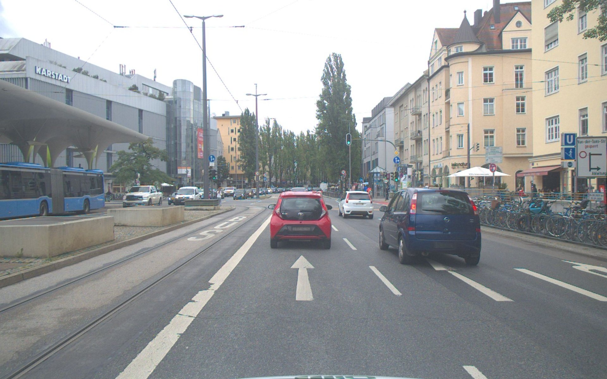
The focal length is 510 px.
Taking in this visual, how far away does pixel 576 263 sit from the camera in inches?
448

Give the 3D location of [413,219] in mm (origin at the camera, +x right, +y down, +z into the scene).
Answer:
(2114, 623, 10220)

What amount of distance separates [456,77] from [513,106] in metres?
7.78

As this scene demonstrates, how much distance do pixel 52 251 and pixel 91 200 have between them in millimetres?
27337

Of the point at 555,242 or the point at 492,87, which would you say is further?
the point at 492,87

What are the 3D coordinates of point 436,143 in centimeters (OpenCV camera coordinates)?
(1898, -603, 7580)

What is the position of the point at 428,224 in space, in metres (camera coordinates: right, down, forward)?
(2.38, 0.72, 10.12)

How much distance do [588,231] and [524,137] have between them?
172 feet

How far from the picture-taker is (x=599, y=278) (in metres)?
9.51

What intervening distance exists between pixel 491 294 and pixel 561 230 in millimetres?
9485

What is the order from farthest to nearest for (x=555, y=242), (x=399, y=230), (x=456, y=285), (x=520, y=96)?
(x=520, y=96) → (x=555, y=242) → (x=399, y=230) → (x=456, y=285)

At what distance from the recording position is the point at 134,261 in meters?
10.8

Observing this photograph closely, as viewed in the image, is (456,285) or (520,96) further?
(520,96)

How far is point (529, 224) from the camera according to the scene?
1787cm

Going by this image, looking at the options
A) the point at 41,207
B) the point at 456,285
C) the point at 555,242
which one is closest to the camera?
the point at 456,285

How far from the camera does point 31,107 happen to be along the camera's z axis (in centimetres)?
2969

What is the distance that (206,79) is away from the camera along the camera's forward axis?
1589 inches

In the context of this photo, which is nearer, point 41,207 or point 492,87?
point 41,207

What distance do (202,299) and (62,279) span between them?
3205 mm

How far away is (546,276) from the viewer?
9.47 meters

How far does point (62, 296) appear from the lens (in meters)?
7.39

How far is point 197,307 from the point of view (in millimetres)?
6597

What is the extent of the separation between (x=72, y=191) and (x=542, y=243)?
28.5 metres
